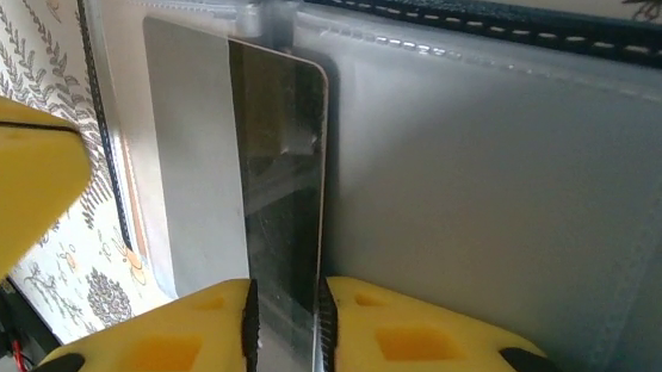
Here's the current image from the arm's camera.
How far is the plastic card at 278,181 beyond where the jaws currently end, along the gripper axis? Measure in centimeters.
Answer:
0.8 cm
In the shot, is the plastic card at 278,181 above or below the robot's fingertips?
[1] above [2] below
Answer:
[1] above
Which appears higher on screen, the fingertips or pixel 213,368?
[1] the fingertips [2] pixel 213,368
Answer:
[1] the fingertips
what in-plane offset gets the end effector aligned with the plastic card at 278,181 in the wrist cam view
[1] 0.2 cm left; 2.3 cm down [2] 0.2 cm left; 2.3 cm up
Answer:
[2] 0.2 cm left; 2.3 cm up
